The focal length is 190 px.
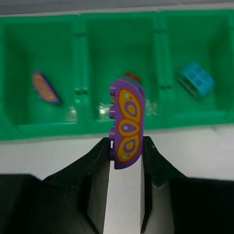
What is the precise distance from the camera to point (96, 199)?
92mm

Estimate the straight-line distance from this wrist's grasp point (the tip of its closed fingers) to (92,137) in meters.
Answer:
0.202

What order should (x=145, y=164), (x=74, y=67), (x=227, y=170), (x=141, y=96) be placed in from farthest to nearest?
(x=227, y=170), (x=74, y=67), (x=141, y=96), (x=145, y=164)

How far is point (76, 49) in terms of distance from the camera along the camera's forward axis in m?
0.285

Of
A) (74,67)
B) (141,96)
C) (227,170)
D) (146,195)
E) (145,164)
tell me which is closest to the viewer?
(146,195)

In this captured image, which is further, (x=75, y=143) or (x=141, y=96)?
(x=75, y=143)

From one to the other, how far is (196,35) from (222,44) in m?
0.059

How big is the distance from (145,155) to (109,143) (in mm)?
37

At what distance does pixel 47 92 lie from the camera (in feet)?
1.067

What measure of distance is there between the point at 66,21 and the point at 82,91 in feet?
0.370

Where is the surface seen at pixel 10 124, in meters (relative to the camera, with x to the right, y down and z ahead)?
(-0.161, 0.012, 0.297)

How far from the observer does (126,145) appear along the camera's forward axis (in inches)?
4.80

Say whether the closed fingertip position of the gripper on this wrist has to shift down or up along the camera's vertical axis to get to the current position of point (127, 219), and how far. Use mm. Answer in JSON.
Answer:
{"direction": "down", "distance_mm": 155}

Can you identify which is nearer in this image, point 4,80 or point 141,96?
point 141,96

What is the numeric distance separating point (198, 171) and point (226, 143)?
2.86 inches

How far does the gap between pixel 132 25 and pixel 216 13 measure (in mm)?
135

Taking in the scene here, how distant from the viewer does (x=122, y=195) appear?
1.069 feet

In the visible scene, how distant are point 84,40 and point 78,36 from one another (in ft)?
0.037

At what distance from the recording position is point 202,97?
0.335m

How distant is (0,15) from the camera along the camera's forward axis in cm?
39.4

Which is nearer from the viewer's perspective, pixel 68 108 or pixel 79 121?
pixel 79 121

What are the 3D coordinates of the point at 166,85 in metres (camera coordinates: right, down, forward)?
(0.072, -0.046, 0.274)

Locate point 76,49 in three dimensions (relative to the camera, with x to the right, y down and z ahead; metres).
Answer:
(-0.059, -0.099, 0.285)

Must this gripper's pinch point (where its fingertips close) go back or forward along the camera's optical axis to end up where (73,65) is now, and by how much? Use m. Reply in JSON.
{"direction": "forward", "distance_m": 0.132}

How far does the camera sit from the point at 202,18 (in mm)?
303

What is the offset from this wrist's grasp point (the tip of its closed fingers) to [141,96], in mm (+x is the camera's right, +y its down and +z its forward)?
(10, -32, -32)

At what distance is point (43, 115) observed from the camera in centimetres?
34.9
